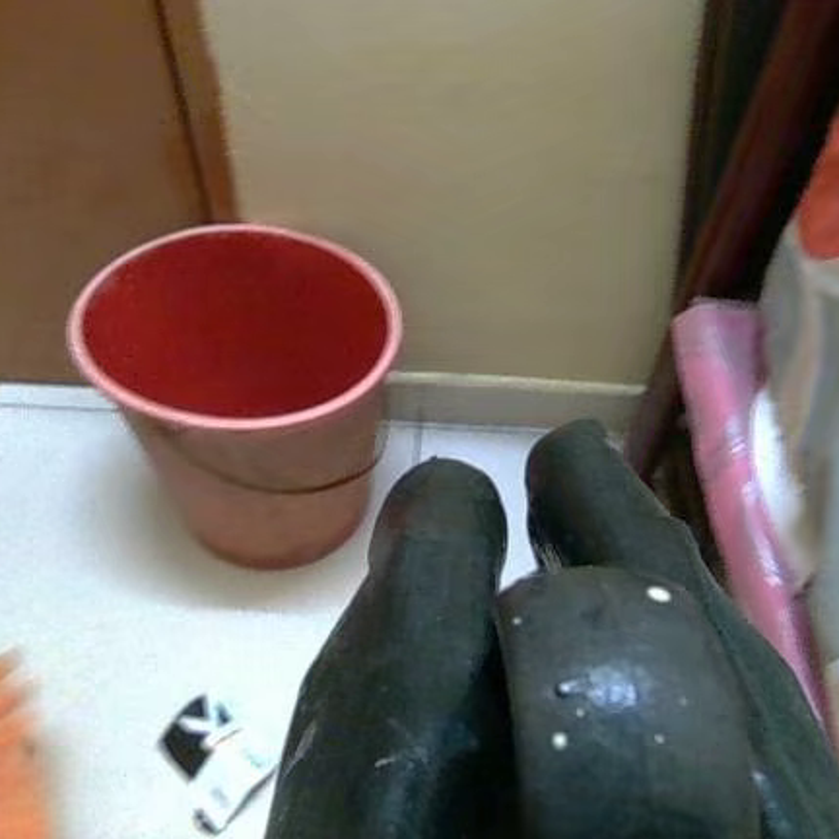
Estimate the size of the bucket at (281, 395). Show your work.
Real size ≈ 34.1 cm
Endpoints: (171, 235), (363, 514)
Size in pixels = √((363 − 171)² + (514 − 235)²) = 339 px
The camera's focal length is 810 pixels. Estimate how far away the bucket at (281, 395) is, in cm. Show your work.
Distance = focal length × real size ÷ size in pixels = 810 × 34.1 ÷ 339 = 81.5 cm
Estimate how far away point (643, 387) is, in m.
0.961
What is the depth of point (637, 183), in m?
0.756
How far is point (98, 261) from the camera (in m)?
0.861
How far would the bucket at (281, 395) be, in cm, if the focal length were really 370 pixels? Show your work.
Distance = focal length × real size ÷ size in pixels = 370 × 34.1 ÷ 339 = 37.2 cm
